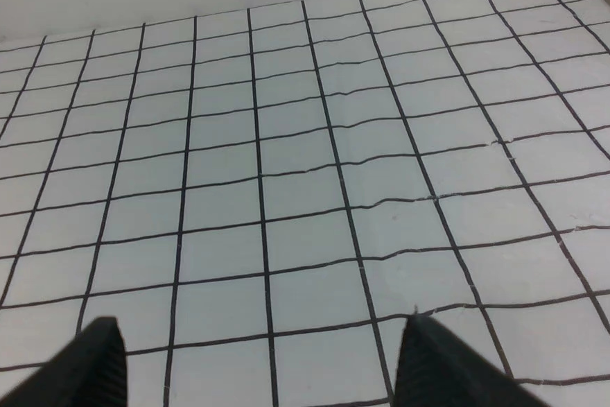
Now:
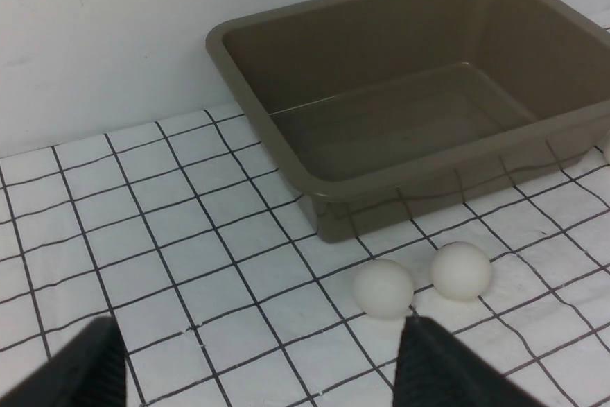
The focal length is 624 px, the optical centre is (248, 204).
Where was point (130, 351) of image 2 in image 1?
[423, 153]
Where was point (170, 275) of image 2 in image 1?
[477, 97]
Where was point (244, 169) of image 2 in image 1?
[579, 17]
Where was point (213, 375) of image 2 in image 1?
[523, 184]
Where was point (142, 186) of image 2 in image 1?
[450, 24]
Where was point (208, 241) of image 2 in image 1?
[527, 73]
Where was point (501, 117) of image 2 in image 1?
out of view
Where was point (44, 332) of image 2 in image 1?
[333, 127]
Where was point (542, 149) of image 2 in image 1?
out of view
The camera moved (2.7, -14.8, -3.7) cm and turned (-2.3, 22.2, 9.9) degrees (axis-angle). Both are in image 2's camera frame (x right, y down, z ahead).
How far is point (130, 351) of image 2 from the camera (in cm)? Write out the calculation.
Match in image 1: (423, 153)
Lens distortion: small
Corrected for the turn = (423, 153) rotated by (2.3, -22.2, -9.9) degrees = (165, 121)
Disparity in y = 121 - 351 = -230 px
Pixels from centre = 121 - 204 = -83 px
Depth = (focal length * move down - pixels from centre * move ahead) / disparity = (624 * (-14.8) - (-83) * (-3.7)) / (-230) = (-9235.2 - 307.1) / (-230) = -9542.3 / (-230) = 41.5 cm
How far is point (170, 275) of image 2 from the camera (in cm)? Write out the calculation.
Match in image 1: (477, 97)
Lens distortion: small
Corrected for the turn = (477, 97) rotated by (2.3, -22.2, -9.9) degrees = (205, 62)
Disparity in y = 62 - 275 = -213 px
Pixels from centre = 62 - 204 = -142 px
Depth = (focal length * move down - pixels from centre * move ahead) / disparity = (624 * (-14.8) - (-142) * (-3.7)) / (-213) = (-9235.2 - 525.4) / (-213) = -9760.6 / (-213) = 45.8 cm
